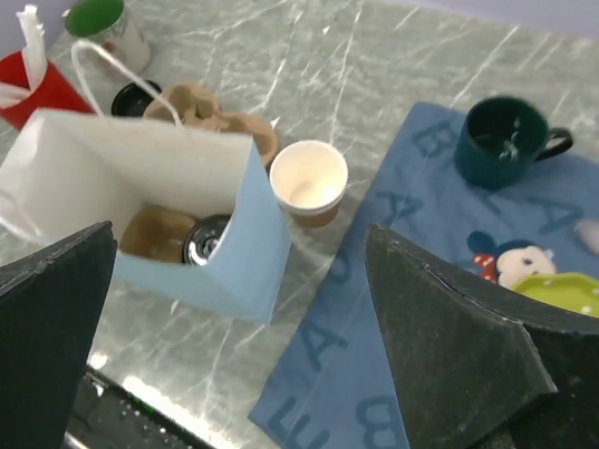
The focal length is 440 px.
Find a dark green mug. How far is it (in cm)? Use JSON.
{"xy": [499, 140], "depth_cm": 55.7}
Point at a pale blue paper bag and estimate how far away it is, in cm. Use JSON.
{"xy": [261, 250], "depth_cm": 42.3}
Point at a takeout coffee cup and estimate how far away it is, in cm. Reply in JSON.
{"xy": [308, 182], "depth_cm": 51.4}
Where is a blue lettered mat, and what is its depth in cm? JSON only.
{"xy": [378, 361], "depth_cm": 48.9}
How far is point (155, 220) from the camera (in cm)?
59.6
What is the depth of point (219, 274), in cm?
33.3
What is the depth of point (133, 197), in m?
0.576
